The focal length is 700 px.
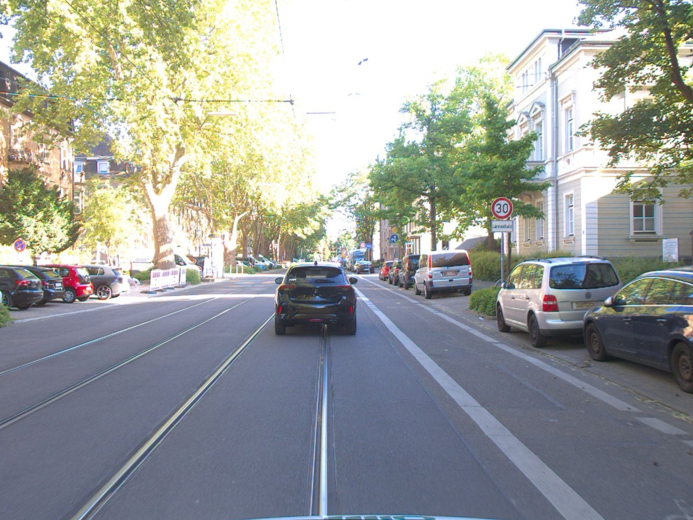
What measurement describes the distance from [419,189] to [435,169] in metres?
1.33

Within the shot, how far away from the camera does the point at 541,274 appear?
13702mm

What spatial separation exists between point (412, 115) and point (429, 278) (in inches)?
366

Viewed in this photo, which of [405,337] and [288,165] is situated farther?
[288,165]

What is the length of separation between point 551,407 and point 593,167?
77.7ft

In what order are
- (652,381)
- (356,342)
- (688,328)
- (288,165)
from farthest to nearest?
(288,165) > (356,342) > (652,381) > (688,328)

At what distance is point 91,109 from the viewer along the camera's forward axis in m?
39.5

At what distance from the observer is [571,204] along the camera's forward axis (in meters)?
32.0

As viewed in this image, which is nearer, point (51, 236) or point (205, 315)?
point (205, 315)

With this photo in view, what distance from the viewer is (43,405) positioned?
7625 millimetres

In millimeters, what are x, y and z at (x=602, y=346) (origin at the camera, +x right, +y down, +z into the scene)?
(4216, 1356, 11545)

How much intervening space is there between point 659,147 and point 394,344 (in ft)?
54.8

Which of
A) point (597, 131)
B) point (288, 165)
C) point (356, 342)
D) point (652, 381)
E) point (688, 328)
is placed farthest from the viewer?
point (288, 165)

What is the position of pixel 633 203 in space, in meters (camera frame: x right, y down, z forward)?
(12.18, -2.28, 29.69)

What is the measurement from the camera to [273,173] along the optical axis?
73.8m

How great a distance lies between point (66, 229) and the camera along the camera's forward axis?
47392 mm

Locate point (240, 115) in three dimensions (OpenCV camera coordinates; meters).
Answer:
(-6.49, -8.40, 42.54)

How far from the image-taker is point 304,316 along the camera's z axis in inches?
530

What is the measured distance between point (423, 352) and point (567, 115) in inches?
918

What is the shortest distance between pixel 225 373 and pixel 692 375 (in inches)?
243

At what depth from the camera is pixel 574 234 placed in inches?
1223

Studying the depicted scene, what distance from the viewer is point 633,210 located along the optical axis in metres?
29.6

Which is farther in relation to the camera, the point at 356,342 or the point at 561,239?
the point at 561,239
